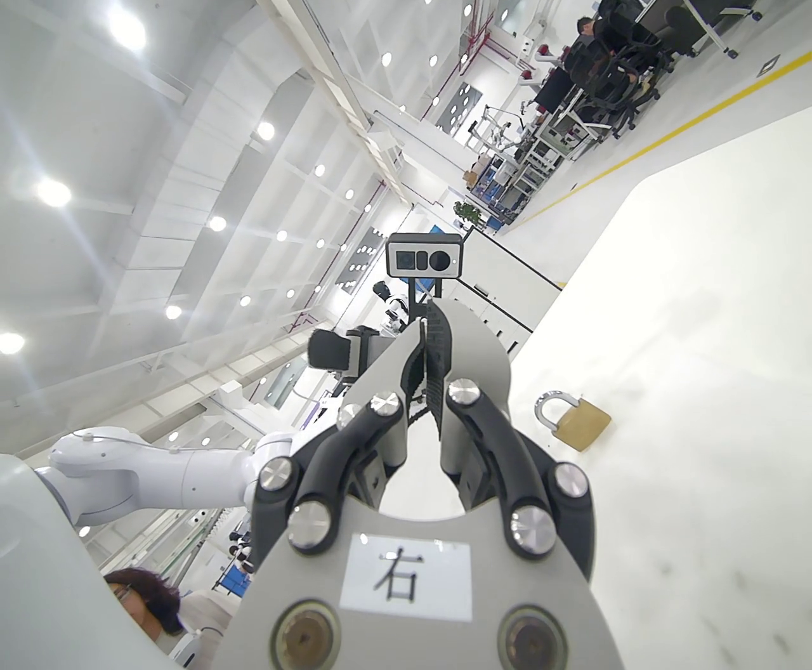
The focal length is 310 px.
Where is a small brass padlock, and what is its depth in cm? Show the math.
Pixel: (583, 429)
Edges: (557, 438), (581, 398)
Apparent size = √((581 − 557)² + (438 − 398)²) = 47 px
True size ≈ 4.4 cm
Distance = focal length × true size ÷ apparent size = 310 × 4.4 ÷ 47 = 29.0 cm
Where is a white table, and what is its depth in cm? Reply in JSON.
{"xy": [696, 304], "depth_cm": 24.7}
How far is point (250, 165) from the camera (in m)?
3.48
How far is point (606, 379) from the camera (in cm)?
29.9
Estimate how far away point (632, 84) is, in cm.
302.0
